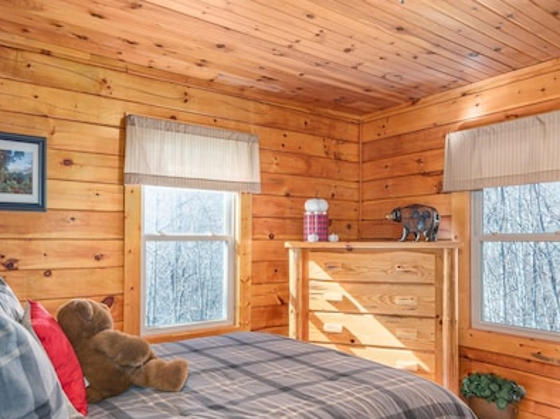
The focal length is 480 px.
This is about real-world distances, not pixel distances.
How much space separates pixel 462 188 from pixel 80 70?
261 centimetres

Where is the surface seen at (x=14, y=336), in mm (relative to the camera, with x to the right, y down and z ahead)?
(-528, 253, 915)

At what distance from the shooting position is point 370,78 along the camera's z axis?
11.0ft

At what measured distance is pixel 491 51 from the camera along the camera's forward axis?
2.93 meters

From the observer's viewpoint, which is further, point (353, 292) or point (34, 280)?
point (353, 292)

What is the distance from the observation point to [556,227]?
305 cm

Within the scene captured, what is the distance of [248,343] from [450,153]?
82.7 inches

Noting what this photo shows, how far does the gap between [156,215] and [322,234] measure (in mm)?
1214

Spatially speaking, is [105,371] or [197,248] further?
[197,248]

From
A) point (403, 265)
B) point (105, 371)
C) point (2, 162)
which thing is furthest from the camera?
point (403, 265)

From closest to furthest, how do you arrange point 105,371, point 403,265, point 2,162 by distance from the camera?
point 105,371
point 2,162
point 403,265

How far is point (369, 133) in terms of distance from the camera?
415 centimetres

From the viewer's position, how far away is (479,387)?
307cm

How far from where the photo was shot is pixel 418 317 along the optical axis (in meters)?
3.01

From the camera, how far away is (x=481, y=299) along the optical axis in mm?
3342

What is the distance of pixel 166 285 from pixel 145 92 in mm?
1280

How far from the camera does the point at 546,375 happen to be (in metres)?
2.97

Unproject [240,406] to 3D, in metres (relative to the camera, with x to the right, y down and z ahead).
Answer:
(-0.12, 0.61, 1.43)

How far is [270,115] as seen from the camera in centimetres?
371

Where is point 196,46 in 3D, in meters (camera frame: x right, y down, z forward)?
(-0.48, -0.93, 2.79)

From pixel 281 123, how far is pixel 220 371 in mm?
2368

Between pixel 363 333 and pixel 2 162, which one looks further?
pixel 363 333

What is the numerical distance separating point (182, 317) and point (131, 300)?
42cm
